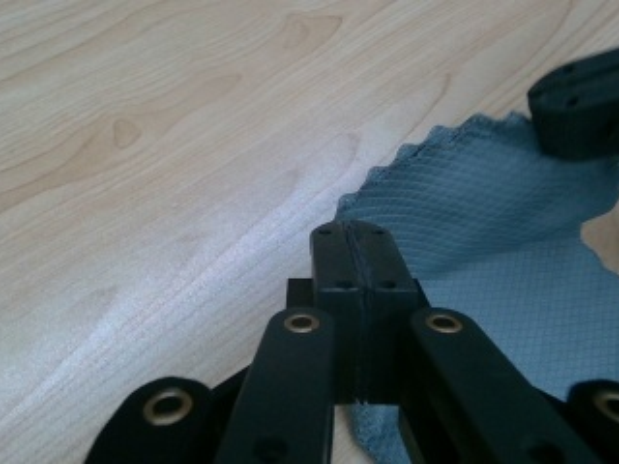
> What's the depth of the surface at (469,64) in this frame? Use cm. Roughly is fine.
21 centimetres.
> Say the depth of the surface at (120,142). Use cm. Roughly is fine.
17 centimetres.
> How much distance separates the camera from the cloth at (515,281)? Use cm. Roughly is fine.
15 centimetres.
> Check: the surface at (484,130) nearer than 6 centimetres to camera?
No.
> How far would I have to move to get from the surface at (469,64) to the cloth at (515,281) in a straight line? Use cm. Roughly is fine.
12 centimetres.
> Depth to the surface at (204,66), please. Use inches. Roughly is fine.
8 inches.
